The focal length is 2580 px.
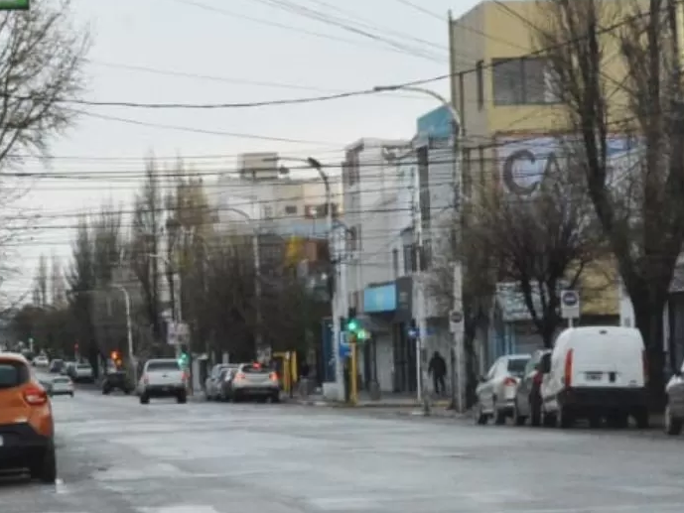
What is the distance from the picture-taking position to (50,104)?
6101 cm

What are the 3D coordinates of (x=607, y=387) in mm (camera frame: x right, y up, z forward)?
(5050, -2497, 49019)

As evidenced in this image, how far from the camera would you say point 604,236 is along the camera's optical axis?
58.7 metres

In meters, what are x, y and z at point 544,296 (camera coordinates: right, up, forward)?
(5.47, -1.07, 69.50)

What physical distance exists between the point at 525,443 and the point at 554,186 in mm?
31073

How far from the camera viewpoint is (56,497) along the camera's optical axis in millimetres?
27319

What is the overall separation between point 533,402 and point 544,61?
7.50 m

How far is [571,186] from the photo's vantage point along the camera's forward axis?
66881 millimetres

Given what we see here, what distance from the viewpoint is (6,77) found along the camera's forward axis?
60.0m

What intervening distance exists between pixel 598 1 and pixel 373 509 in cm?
3248

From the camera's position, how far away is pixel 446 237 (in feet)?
256

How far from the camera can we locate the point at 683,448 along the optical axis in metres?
34.0

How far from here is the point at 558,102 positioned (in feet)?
189

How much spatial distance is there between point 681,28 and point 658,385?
9393 millimetres

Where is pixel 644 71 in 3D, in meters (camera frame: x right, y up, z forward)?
(6.13, 3.73, 52.20)

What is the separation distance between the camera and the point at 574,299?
6147 cm
